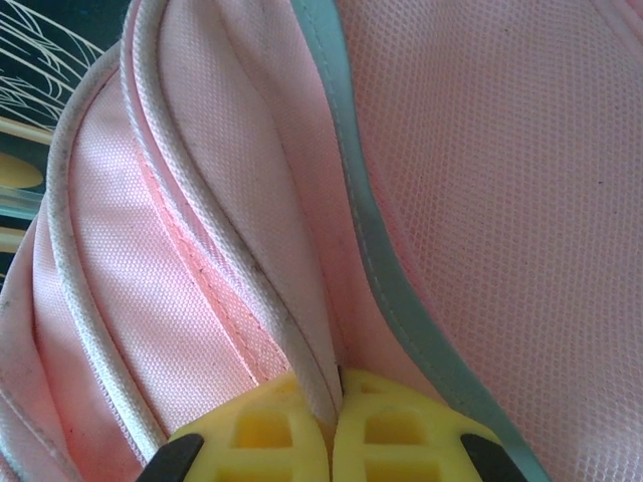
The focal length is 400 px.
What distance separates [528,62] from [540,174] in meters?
0.031

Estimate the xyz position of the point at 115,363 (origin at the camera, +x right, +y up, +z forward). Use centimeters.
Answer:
(-5.1, -2.9, 9.7)

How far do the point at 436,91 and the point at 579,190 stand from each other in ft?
0.149

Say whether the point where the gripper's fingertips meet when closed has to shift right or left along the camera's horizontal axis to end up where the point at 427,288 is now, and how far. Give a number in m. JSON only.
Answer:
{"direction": "right", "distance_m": 0.024}

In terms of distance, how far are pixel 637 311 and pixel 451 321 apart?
0.161 feet

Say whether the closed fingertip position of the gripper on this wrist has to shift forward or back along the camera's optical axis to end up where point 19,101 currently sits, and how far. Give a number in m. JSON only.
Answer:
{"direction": "forward", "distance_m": 0.377}

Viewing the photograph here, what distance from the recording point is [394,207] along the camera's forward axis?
0.097m

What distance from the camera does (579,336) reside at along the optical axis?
9.7cm

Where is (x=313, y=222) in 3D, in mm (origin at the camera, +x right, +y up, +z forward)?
(-2, 5, 91)

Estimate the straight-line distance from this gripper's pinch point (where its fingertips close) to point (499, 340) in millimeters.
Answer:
43

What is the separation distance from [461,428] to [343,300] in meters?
0.037

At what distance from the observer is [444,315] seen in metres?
0.096

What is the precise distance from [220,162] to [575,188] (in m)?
0.089

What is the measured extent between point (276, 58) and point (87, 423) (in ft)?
0.359

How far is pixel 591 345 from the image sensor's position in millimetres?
97

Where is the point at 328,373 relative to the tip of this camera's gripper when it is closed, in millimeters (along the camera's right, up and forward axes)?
(-1, 8, -12)

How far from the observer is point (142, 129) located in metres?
0.083

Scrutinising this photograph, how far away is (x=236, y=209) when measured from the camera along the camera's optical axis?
0.077m

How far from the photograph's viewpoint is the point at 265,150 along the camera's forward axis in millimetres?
84

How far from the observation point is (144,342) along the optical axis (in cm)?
9.8

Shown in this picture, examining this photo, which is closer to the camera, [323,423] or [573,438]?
[323,423]

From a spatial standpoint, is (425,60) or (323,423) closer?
(323,423)

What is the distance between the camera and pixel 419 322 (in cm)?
8.9

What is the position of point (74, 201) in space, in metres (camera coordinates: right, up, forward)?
(-0.067, 0.012, 0.108)
